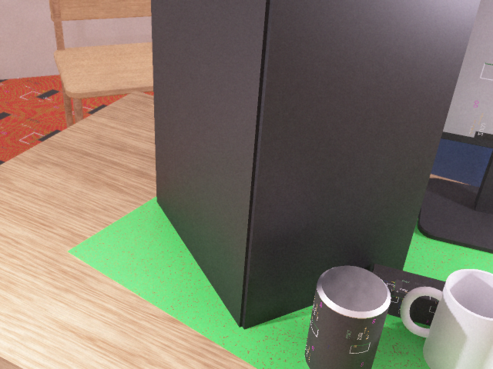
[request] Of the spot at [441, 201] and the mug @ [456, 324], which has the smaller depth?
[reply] the mug @ [456, 324]
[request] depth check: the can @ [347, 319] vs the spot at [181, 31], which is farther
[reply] the spot at [181, 31]
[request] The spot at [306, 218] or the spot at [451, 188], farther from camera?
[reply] the spot at [451, 188]
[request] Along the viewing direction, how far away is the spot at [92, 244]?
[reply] 75.4 cm
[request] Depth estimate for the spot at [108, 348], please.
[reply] 61.0 cm
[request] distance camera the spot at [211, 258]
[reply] 68.2 cm
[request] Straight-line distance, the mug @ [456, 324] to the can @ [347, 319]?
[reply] 12.3 cm
